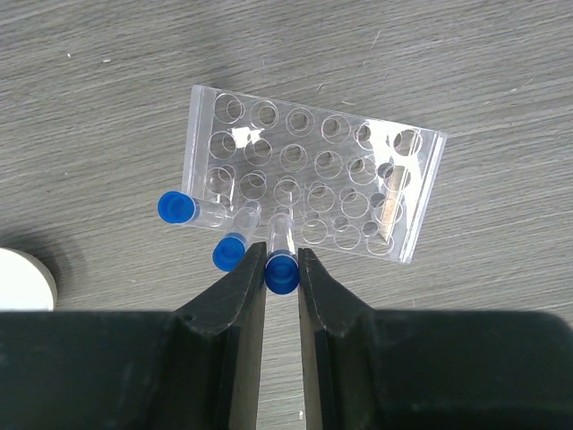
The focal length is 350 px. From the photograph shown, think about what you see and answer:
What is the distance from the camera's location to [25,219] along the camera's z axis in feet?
0.75

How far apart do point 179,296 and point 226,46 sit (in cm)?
16.5

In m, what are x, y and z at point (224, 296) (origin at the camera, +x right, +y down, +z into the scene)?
(-0.016, 0.021, 0.090)

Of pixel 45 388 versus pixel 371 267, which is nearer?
pixel 45 388

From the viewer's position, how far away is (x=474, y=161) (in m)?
0.22

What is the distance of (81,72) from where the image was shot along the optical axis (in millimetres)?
204

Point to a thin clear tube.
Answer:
(283, 235)

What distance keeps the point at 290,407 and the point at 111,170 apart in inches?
8.49

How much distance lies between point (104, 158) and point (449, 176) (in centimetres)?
21.7

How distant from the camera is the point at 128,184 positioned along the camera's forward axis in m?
0.22

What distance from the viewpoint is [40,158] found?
0.713 ft

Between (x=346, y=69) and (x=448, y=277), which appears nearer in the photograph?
(x=346, y=69)

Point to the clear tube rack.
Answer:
[358, 184]

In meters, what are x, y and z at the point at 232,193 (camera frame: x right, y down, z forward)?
(-0.035, -0.013, 0.221)

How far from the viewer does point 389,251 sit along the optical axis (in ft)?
0.76

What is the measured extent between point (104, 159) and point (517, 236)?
0.27m

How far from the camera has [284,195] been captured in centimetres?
22.0

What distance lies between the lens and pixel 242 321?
0.07 metres
